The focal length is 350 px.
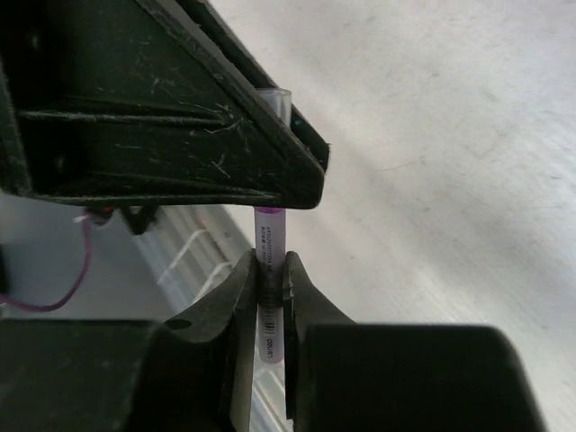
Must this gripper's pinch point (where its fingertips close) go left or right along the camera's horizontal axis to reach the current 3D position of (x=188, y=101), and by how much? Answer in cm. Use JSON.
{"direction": "left", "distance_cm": 2.0}

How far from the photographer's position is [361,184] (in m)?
0.26

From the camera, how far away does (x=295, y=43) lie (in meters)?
0.29

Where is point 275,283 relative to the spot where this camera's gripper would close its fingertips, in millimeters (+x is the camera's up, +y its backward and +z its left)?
(-8, 10, -1)

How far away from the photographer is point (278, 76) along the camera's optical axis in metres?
0.30

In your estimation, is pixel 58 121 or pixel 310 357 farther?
pixel 58 121

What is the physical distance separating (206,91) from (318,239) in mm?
208

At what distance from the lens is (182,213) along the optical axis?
0.39m

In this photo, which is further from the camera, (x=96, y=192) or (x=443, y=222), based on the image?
(x=443, y=222)

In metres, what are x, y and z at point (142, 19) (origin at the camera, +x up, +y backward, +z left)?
(0.048, -0.083, 0.035)

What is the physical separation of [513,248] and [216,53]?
20.6 centimetres

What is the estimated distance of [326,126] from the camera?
0.28m

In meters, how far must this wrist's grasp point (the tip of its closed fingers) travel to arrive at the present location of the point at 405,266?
0.13

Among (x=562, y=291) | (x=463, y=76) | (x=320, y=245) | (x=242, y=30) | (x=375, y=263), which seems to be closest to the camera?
(x=562, y=291)

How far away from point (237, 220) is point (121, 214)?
19.2cm

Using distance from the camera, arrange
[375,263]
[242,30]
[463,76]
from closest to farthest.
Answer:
[463,76] → [375,263] → [242,30]

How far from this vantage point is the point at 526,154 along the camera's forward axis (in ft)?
0.67

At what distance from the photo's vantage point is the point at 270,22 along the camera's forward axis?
306 mm

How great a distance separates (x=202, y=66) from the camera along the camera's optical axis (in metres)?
0.09

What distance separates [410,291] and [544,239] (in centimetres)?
8.6

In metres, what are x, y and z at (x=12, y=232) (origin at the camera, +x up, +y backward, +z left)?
(-0.021, -0.657, 0.521)

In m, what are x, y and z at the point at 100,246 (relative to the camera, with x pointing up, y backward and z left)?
(-0.034, -0.481, 0.258)

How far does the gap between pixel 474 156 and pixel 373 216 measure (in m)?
0.08

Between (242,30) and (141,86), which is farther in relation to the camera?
(242,30)

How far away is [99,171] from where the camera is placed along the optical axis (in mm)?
103

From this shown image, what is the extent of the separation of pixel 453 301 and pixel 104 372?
0.24 m

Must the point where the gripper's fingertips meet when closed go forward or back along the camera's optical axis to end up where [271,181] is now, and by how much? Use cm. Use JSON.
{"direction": "back", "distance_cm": 4.8}
